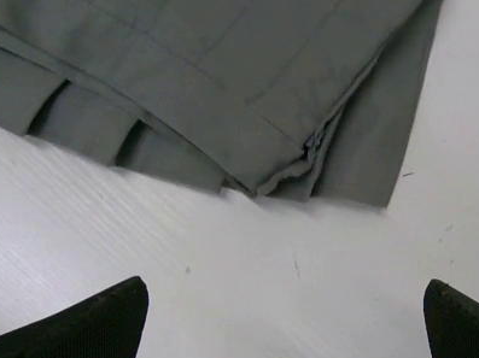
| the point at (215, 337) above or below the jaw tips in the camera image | below |
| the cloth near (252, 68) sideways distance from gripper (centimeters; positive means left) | +3 |
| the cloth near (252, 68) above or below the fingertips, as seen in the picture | above |
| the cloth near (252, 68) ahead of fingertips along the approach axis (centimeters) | 19 |
